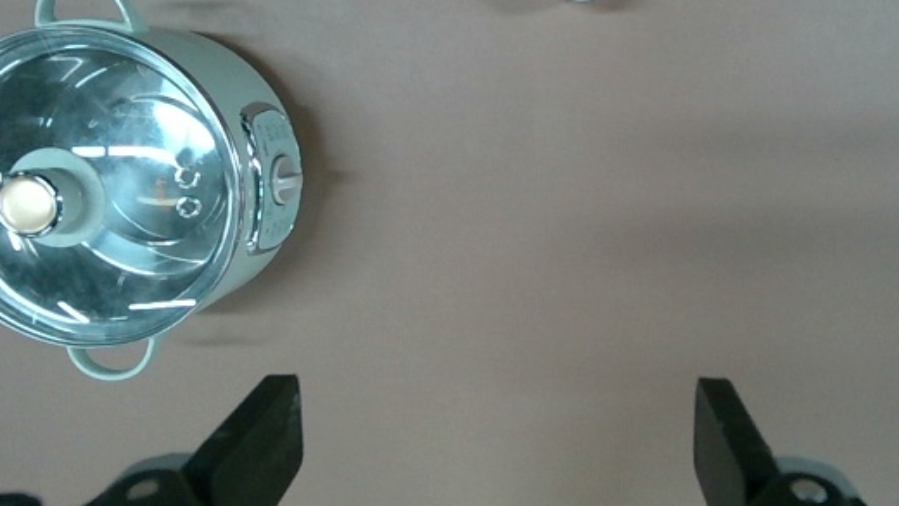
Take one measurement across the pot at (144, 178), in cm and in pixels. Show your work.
Physical size ≈ 26.3 cm
Edges: (21, 332), (198, 37)
Size in the image = √((198 − 21)² + (332 − 37)²) = 344 px
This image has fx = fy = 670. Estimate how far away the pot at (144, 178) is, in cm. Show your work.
Distance = focal length × physical size / size in the image = 670 × 26.3 / 344 = 51.2 cm
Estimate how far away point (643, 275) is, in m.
0.633
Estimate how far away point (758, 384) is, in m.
0.646
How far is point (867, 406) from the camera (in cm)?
64.9
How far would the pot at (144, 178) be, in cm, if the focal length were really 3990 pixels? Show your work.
Distance = focal length × physical size / size in the image = 3990 × 26.3 / 344 = 305.0 cm
